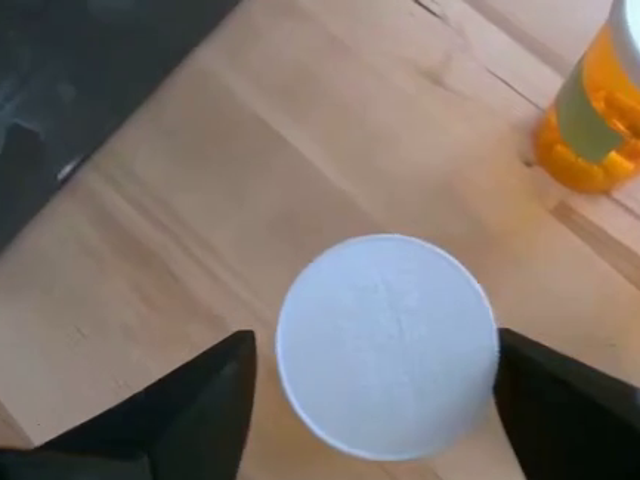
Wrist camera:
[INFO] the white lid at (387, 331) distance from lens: 9.5 cm
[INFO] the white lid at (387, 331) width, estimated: 4.4 cm
